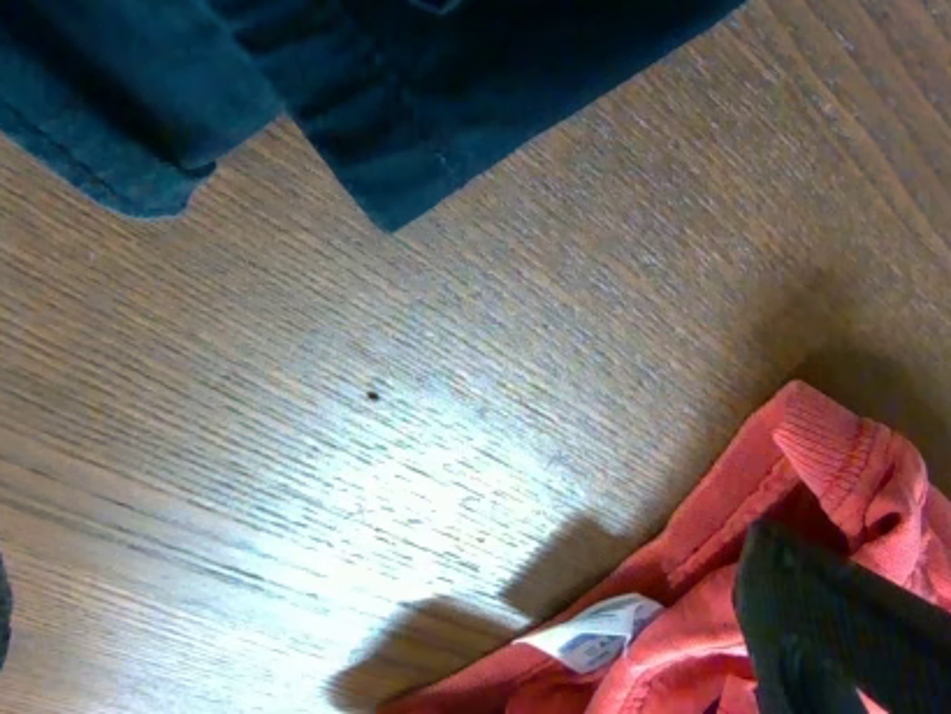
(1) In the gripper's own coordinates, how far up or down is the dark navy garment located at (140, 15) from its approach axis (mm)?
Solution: Move 63 millimetres up.
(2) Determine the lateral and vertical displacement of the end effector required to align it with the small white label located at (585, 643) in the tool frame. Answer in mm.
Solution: Go 57 millimetres right and 102 millimetres down.
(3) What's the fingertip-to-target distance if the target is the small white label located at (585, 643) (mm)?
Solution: Around 137 millimetres, I'd say.
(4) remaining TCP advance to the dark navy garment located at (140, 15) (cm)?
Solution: I'd say 2.5 centimetres.
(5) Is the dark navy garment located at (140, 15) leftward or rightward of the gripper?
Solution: Left, as far as I can tell.
